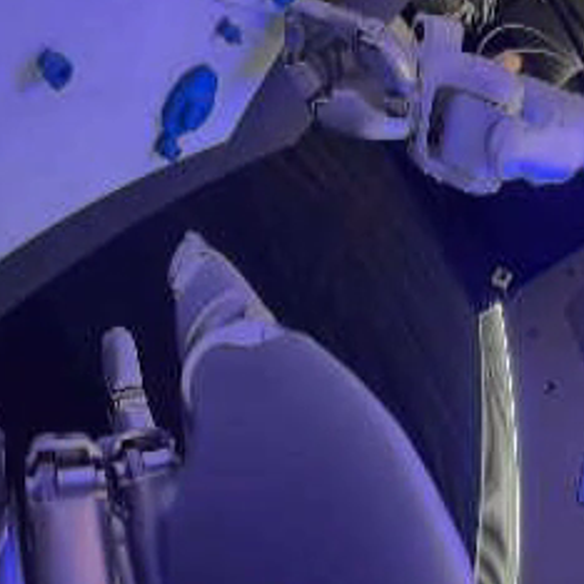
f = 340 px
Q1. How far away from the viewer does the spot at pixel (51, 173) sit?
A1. 7.5 in

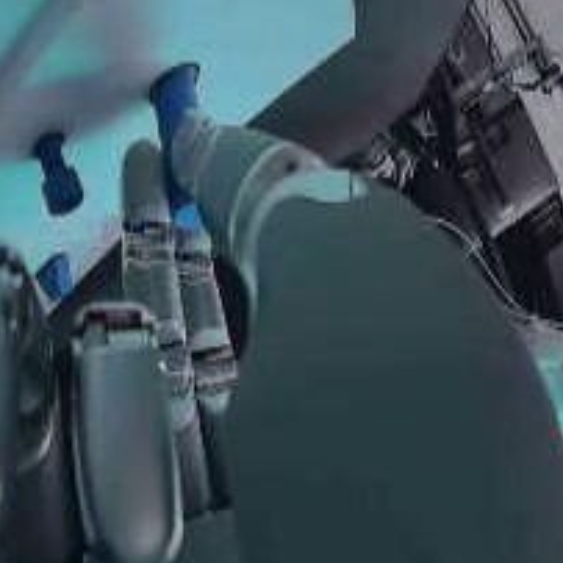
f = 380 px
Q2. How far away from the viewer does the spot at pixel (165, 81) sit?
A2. 4.8 in

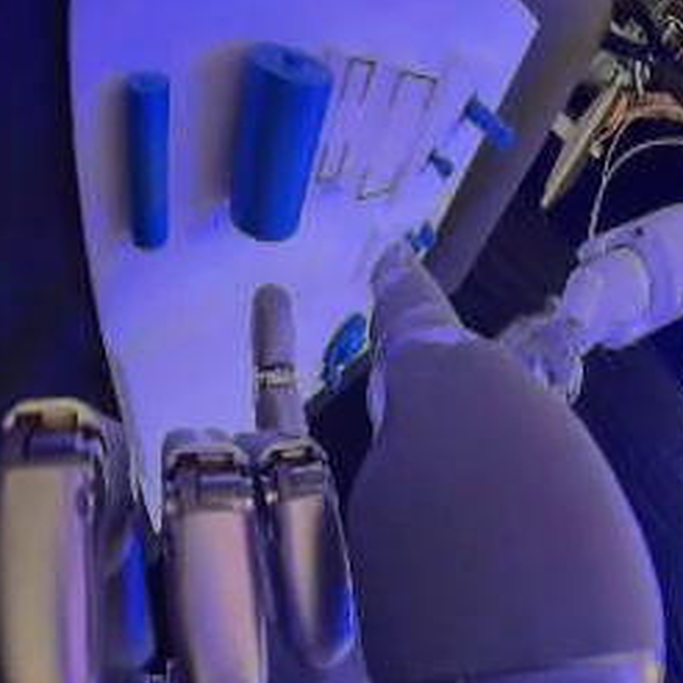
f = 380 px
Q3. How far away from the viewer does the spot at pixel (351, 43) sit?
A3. 6.3 in

